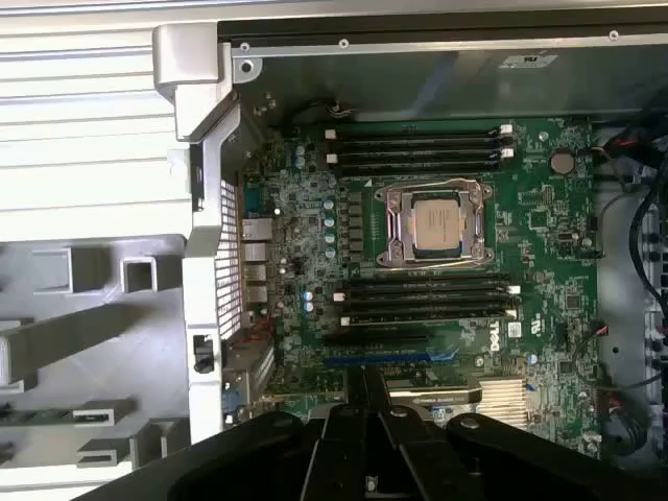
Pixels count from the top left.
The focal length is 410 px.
### Tell me the distance between the camera and the thin dark-green strip near (52, 416). No need to be exact. Answer in a sentence.
The thin dark-green strip near (52, 416) sits 36 centimeters from the camera.

### Give me the range from the camera to the CPU near (438, 223). No need to be exact. Answer in a sentence.
The CPU near (438, 223) appears at a camera distance of 35 centimeters.

### Depth reading at the spot at pixel (172, 200)? No need to be exact. Answer in a sentence.
Looking through the camera, the spot at pixel (172, 200) is about 38 centimeters away.

### Is the spot at pixel (270, 351) less than 70 centimeters from the camera? True or false?
true

### camera to the spot at pixel (173, 394) distance pls
No need to be exact. Answer in a sentence.
The z-distance from the camera to the spot at pixel (173, 394) is 37 centimeters.

### Estimate depth: the spot at pixel (63, 29). No need to be exact. Answer in a sentence.
The z-distance from the camera to the spot at pixel (63, 29) is 38 centimeters.

